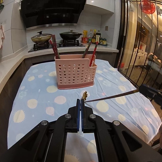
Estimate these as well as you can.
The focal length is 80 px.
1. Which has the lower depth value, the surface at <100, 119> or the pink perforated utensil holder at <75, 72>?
the surface at <100, 119>
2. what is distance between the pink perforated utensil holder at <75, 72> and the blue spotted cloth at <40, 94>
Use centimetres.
about 18.6 cm
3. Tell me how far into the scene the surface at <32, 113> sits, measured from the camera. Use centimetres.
about 22.4 cm
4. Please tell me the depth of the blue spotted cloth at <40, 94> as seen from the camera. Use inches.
about 12.1 in
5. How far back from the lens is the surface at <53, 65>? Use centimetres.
about 52.9 cm
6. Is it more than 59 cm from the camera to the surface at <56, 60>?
no
